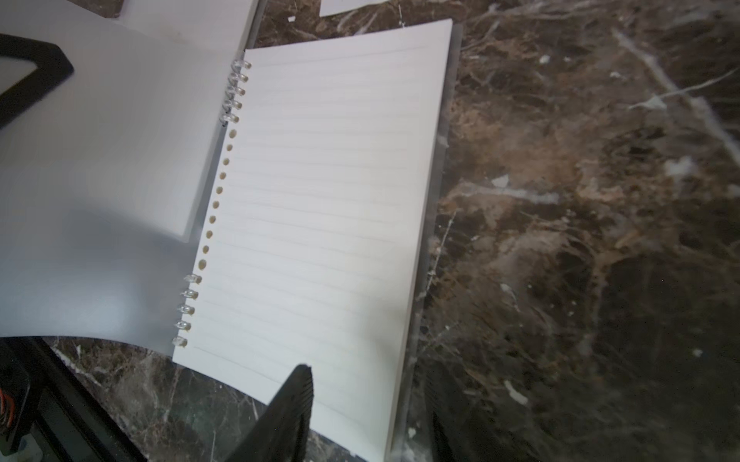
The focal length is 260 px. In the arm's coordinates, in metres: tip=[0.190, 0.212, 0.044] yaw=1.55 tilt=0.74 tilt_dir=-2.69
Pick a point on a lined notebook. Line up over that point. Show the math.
Lined notebook: pixel (304, 268)
Spot straight below the gripper: (397, 354)
Error right in the picture: about -0.054 m
Error up in the picture: about 0.039 m
Picture right, in the arm's axes = (cos(yaw), sin(yaw)) = (cos(1.55), sin(1.55)) = (0.021, 1.000)
Picture up, in the arm's axes = (-sin(yaw), cos(yaw)) = (-1.000, 0.021)
Move = error right * picture right + error up * picture up = -0.054 * (0.021, 1.000) + 0.039 * (-1.000, 0.021) = (-0.040, -0.053) m
Target = tip + move = (0.190, 0.212) + (-0.040, -0.053) = (0.150, 0.159) m
Length of the move = sqrt((-0.040)^2 + (-0.053)^2) = 0.066 m
Lined up before the move (within 0.02 m)? 0.066 >= 0.02, so no
